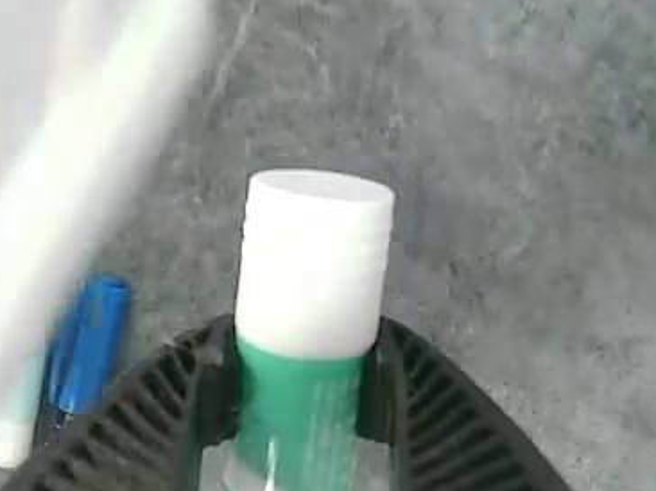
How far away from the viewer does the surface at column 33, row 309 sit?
25.2 cm
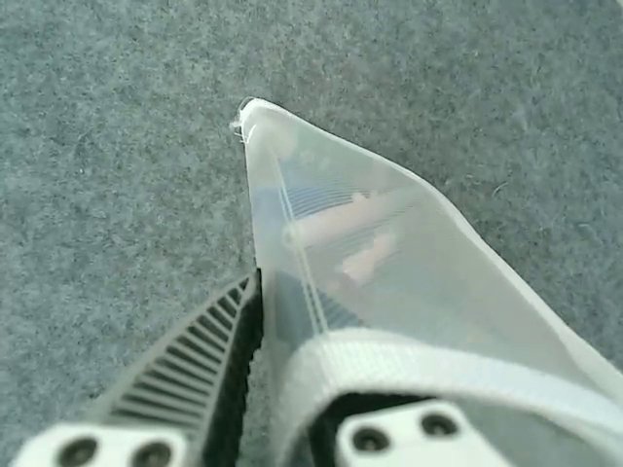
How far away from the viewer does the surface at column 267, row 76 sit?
25.0 cm
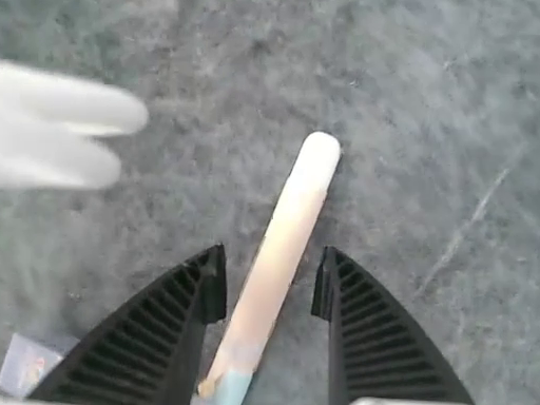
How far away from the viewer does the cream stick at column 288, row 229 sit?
14.0 cm
